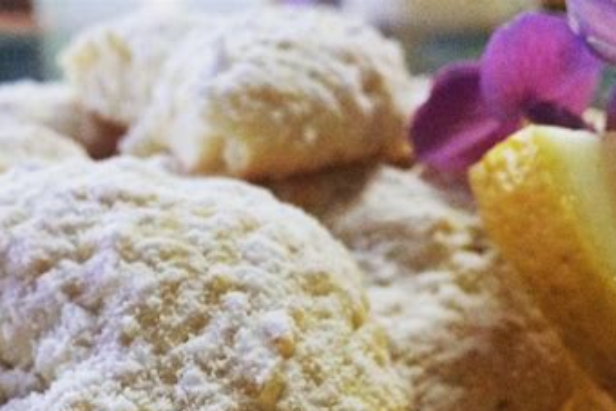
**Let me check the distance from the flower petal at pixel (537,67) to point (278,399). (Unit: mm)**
64

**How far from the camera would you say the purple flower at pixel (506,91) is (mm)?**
229

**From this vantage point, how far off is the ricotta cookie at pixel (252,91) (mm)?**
227

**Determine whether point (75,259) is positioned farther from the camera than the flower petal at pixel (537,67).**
No

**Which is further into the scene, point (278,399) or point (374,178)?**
point (374,178)

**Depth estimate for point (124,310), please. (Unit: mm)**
191

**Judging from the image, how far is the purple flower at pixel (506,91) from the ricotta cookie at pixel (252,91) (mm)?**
31

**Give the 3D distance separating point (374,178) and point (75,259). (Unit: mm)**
55

